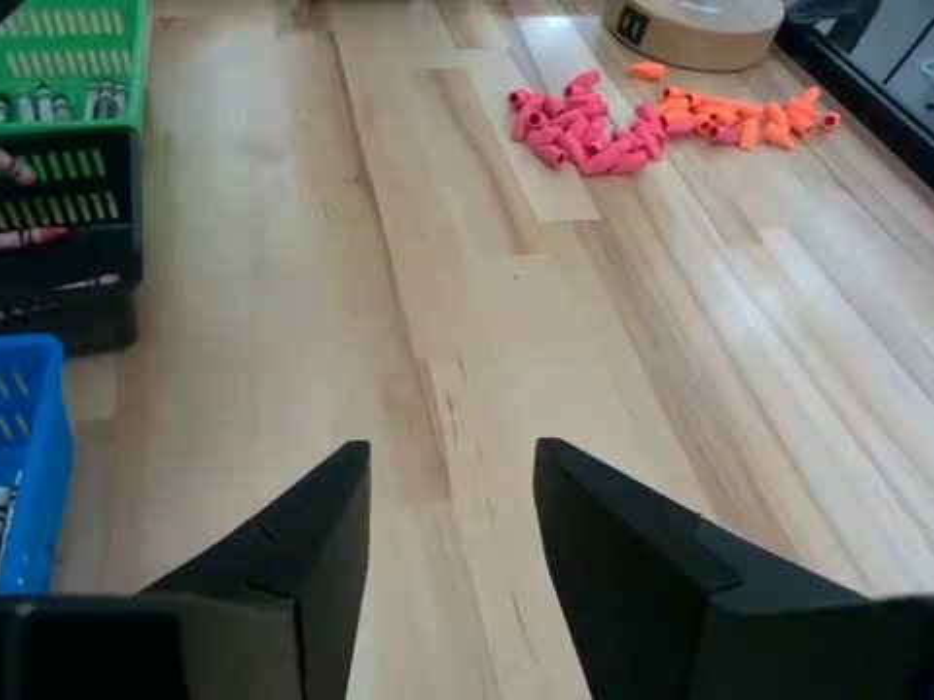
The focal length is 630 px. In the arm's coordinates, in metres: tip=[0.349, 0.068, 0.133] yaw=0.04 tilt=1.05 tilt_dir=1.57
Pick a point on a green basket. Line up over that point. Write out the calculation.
Green basket: at (74, 47)
Where the gripper would land: (403, 665)
Error right in the image ≈ -0.215 m
Error up in the image ≈ 0.355 m
Image right, in the arm's axes = (cos(yaw), sin(yaw)) = (cos(0.04), sin(0.04)) = (0.999, 0.040)
Image up, in the arm's axes = (-sin(yaw), cos(yaw)) = (-0.040, 0.999)
Move = error right × image right + error up × image up = -0.215 × (0.999, 0.040) + 0.355 × (-0.040, 0.999) = (-0.229, 0.346) m
Target = tip + move = (0.349, 0.068) + (-0.229, 0.346) = (0.120, 0.414) m
Distance to move = √((-0.229)² + 0.346²) = 0.415 m
Lined up before the move (within 0.02 m)? 0.415 ≥ 0.02, so no
